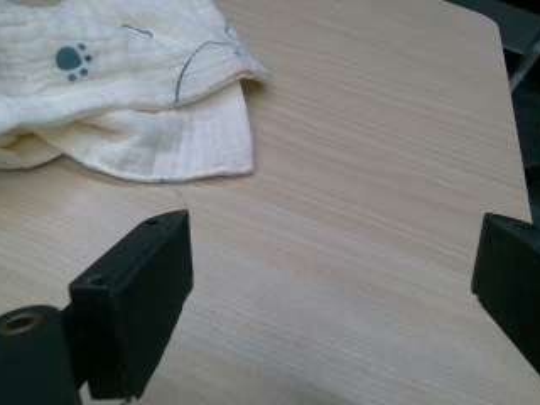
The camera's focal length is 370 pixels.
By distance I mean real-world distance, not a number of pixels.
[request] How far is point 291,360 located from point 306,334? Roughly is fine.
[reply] 12mm
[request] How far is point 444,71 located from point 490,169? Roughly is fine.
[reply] 118mm
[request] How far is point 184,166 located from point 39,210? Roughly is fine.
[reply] 64mm
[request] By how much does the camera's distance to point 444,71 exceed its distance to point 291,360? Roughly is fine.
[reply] 166mm
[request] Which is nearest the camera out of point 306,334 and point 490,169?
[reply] Point 306,334
